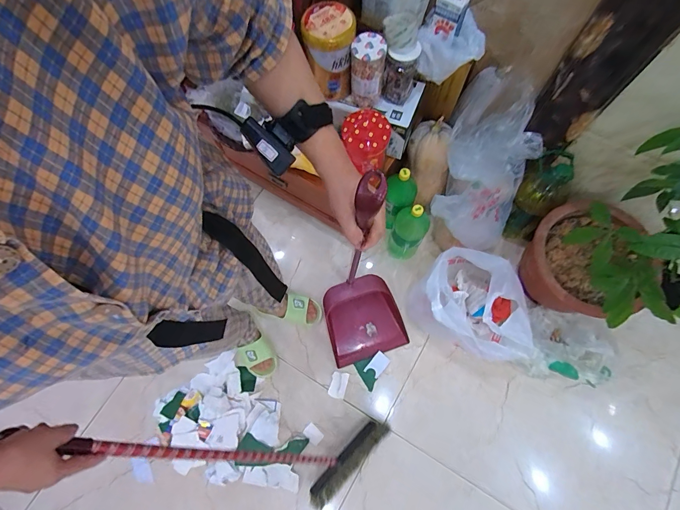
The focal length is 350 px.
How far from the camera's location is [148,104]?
20.4cm

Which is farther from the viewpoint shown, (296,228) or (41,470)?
(296,228)

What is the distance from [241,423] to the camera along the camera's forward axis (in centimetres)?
108.9

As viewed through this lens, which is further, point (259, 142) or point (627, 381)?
point (627, 381)

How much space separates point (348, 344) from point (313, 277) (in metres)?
0.258

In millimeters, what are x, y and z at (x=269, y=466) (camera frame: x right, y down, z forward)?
(-212, 636, 1061)

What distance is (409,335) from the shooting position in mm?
1162

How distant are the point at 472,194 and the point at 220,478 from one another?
1.113 metres

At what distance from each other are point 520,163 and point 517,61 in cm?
27.1

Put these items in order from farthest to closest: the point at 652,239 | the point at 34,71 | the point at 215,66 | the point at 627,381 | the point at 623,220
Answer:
the point at 627,381
the point at 623,220
the point at 652,239
the point at 215,66
the point at 34,71

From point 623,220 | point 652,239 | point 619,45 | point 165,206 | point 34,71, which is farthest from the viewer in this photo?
point 623,220

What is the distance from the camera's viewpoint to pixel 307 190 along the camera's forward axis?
1.121m

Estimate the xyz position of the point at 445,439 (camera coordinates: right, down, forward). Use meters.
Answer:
(0.322, 0.561, 1.077)

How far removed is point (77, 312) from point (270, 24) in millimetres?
280

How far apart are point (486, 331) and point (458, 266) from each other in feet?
0.753

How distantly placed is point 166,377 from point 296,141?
1045 millimetres

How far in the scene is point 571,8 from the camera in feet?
2.416

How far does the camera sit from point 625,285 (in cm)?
76.0

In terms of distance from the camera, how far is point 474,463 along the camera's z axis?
1059 mm

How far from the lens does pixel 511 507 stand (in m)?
1.022

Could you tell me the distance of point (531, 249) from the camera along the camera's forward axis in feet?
3.504

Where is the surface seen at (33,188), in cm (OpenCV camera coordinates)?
(-16.0, -3.5, 18.6)
